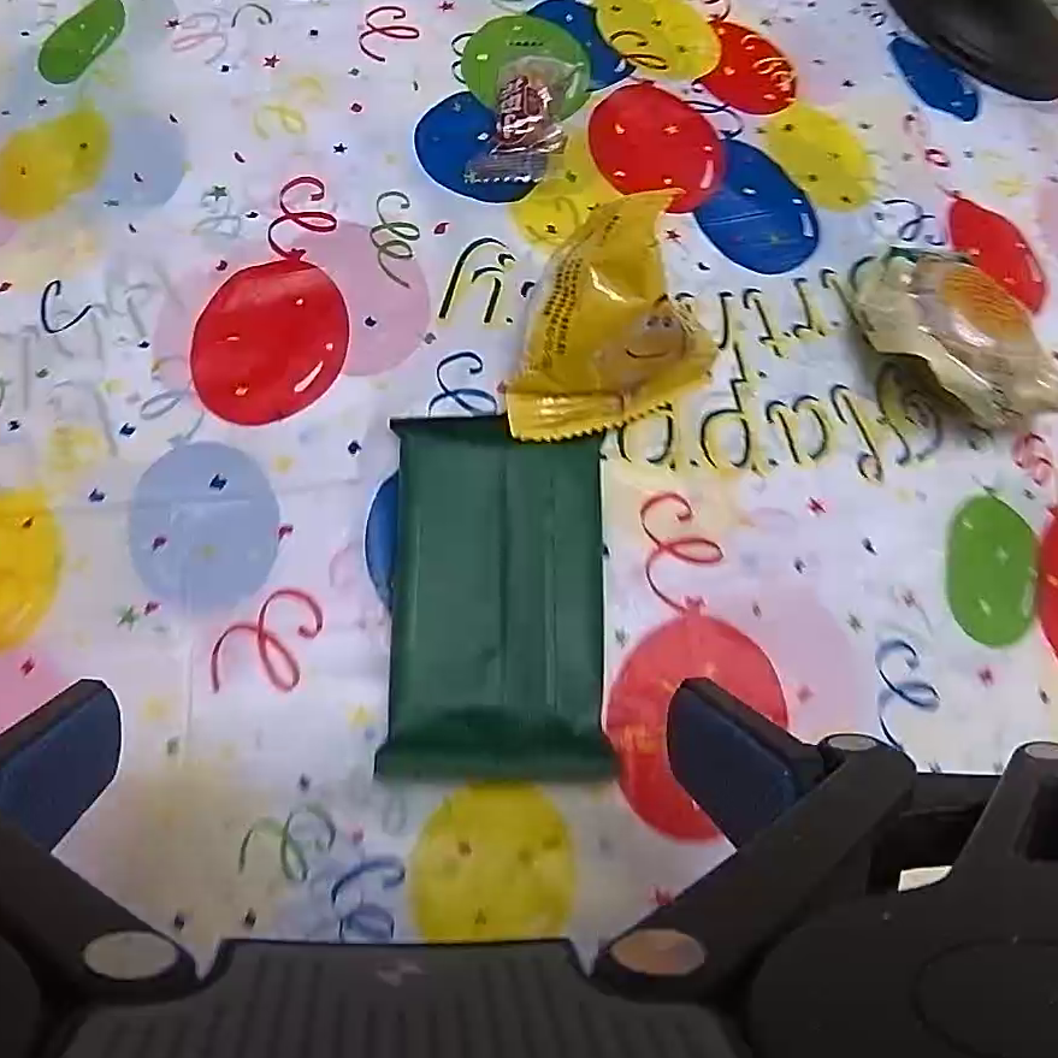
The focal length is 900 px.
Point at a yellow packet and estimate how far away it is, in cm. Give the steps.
Position in the image: (609, 348)
Edges: (571, 237), (623, 422)
Size in the image = √((623 − 571)² + (422 − 237)²) = 192 px
True size ≈ 4.7 cm
Distance = focal length × true size / size in the image = 900 × 4.7 / 192 = 22.0 cm
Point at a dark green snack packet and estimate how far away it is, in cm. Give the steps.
Position in the image: (496, 577)
Edges: (495, 778), (499, 416)
Size in the image = √((499 − 495)² + (778 − 416)²) = 362 px
True size ≈ 8.5 cm
Distance = focal length × true size / size in the image = 900 × 8.5 / 362 = 21.1 cm
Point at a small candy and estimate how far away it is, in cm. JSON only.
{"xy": [937, 311], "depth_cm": 20.2}
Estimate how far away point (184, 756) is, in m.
0.20
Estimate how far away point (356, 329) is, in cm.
23.7
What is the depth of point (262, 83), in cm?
27.7
